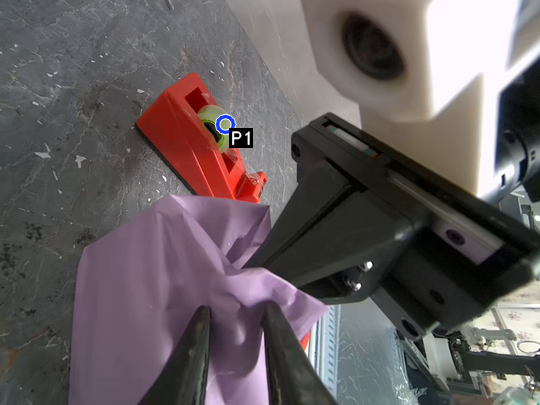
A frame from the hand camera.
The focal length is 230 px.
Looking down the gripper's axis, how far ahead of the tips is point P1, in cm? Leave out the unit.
17.8
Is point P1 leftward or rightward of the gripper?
left
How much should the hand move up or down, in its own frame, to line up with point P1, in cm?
4.1 up
